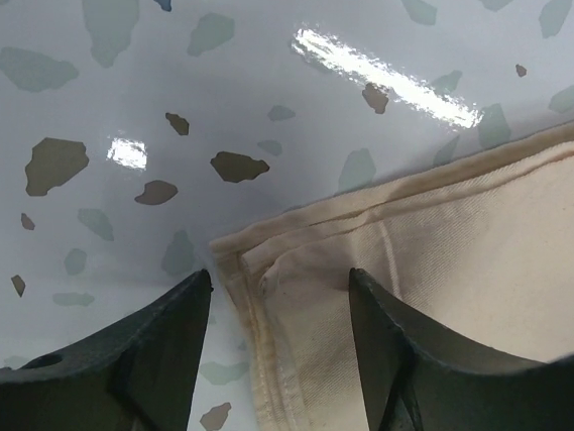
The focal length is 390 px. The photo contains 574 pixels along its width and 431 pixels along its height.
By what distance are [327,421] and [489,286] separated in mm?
98

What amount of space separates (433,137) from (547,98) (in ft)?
0.145

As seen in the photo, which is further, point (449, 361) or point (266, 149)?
point (266, 149)

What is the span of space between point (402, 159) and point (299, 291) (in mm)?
64

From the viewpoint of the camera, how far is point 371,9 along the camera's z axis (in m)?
0.117

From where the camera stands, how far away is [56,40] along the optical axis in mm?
112

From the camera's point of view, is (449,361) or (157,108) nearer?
(449,361)

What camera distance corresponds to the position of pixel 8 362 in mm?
158

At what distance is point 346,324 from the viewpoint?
0.541 feet

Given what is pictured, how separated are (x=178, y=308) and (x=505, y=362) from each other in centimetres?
7.9

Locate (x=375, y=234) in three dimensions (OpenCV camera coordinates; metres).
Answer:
(0.034, 0.007, 0.149)

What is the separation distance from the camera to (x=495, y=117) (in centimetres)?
13.7

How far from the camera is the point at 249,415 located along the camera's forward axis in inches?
7.43

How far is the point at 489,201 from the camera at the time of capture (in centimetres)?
14.7

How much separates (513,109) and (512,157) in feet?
0.058

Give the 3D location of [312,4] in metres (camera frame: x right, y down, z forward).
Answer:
(0.007, -0.063, 0.115)

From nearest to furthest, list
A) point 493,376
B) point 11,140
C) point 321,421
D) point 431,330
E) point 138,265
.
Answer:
point 493,376, point 431,330, point 11,140, point 138,265, point 321,421

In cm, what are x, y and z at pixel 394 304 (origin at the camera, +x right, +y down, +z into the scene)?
(2.9, 2.4, 10.6)

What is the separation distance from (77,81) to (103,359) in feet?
0.276

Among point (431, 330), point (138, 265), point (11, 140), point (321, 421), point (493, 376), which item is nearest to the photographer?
point (493, 376)

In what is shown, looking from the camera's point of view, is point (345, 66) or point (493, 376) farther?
point (345, 66)

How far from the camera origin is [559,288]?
0.563ft

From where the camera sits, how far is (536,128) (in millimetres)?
141
